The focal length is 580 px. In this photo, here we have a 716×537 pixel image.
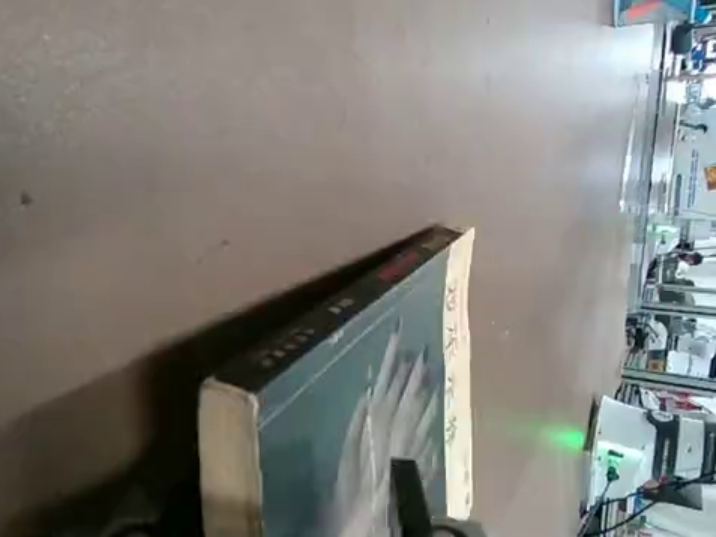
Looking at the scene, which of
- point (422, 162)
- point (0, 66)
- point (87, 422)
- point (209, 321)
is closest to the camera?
point (0, 66)

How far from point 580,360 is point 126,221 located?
0.861 m

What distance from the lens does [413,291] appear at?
8.27 inches

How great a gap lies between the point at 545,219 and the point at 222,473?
485 millimetres

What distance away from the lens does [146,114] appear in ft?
0.434

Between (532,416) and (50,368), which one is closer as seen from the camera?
(50,368)

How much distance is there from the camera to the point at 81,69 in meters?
0.117

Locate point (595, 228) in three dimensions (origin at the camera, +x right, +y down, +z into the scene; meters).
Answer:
(0.358, -0.059, 0.892)

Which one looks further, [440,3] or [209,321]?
[440,3]

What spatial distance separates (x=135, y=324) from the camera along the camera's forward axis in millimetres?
134

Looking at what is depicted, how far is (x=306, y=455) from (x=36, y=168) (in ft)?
0.277

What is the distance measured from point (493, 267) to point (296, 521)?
0.294 metres

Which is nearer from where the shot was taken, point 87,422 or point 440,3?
point 87,422

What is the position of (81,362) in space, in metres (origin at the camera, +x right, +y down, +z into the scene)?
(-0.059, 0.020, 0.121)

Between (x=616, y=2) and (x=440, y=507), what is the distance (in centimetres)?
82.8

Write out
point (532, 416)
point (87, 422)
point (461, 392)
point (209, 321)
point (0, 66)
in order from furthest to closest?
1. point (532, 416)
2. point (461, 392)
3. point (209, 321)
4. point (87, 422)
5. point (0, 66)

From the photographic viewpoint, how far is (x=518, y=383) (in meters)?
0.508

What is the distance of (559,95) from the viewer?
1.810 ft

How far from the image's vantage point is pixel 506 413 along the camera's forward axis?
18.80 inches

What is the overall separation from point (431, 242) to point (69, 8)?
174mm

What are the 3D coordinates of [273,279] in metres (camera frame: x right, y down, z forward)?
(-0.026, 0.004, 0.180)

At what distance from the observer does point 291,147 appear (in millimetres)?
184

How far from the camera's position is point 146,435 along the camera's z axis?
0.139 meters
